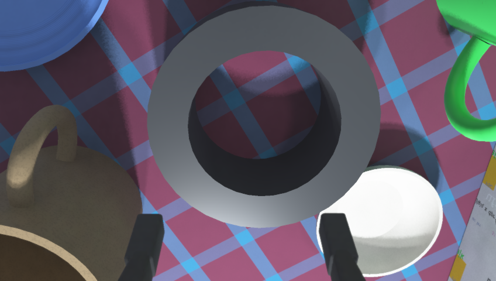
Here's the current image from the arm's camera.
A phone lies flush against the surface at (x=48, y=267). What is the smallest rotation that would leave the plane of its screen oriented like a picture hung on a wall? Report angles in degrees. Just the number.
4

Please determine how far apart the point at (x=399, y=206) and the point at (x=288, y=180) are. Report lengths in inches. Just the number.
3.8

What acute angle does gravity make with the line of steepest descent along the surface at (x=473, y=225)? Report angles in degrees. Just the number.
0

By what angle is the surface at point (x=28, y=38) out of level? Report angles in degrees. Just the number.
29

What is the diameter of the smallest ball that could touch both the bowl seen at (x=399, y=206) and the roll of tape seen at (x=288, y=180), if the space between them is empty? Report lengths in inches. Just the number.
0.4

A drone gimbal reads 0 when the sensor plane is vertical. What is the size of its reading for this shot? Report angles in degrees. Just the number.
68

